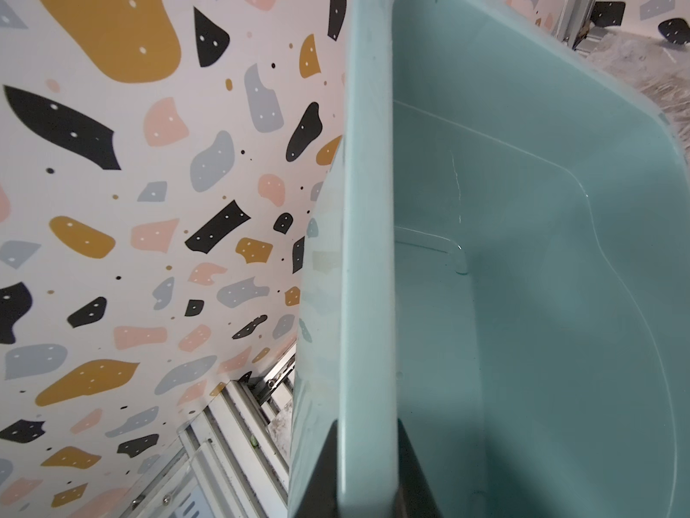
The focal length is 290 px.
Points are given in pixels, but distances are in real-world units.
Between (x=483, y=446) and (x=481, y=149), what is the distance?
0.23m

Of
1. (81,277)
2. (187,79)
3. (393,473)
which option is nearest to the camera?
(393,473)

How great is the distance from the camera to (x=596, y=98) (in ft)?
0.56

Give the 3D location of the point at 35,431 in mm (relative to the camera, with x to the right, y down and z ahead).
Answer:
(-255, 134, 252)

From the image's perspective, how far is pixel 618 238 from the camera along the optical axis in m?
0.20

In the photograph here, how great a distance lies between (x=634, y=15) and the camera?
405mm

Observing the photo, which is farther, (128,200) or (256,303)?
(256,303)

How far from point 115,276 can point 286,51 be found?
0.657 ft

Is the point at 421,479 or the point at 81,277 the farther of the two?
the point at 81,277

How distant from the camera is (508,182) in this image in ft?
0.76

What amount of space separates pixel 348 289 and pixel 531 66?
0.16m

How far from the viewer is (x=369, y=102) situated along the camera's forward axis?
0.304 feet

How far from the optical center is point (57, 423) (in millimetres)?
261

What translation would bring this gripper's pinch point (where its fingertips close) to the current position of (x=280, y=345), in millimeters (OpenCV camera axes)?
(-95, 60, 312)

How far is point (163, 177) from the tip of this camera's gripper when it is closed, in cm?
20.9

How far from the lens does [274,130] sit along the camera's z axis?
24.4cm

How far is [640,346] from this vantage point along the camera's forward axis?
184mm

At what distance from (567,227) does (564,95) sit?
3.98 inches

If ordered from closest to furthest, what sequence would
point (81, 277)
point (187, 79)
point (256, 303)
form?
point (187, 79), point (81, 277), point (256, 303)

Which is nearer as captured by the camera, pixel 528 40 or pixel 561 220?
pixel 528 40

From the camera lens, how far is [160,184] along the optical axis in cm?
21.5

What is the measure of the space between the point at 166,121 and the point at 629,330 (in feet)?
1.12

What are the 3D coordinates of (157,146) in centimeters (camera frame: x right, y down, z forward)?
(-12.3, -6.9, 20.3)

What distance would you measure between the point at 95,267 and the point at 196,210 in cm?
7.5

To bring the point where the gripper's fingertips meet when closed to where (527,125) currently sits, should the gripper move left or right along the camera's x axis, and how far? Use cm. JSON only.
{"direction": "right", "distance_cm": 11.4}

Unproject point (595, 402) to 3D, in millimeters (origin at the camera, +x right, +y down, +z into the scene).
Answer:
(184, 99, 198)

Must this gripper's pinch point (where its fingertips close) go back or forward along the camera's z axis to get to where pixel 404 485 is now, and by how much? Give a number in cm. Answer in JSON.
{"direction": "back", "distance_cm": 3.0}
